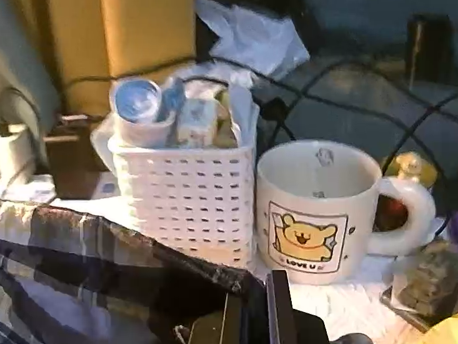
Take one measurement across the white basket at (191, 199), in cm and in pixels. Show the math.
Real size ≈ 8.9 cm
Opposite edges: (130, 210), (254, 193)
Size in the image = sqrt((254 - 130)^2 + (210 - 193)^2) = 125 px
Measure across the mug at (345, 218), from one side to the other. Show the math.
Real size ≈ 10.8 cm
Opposite edges: (345, 145), (345, 278)
Size in the image = 278 - 145 = 133 px
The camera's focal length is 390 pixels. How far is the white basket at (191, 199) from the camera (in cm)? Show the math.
Distance = focal length * real size / size in the image = 390 * 8.9 / 125 = 27.8 cm
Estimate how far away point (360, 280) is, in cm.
29.5
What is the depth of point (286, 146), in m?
0.321
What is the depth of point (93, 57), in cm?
30.2
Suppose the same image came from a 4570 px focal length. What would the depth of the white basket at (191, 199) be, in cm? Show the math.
Distance = focal length * real size / size in the image = 4570 * 8.9 / 125 = 325.4 cm
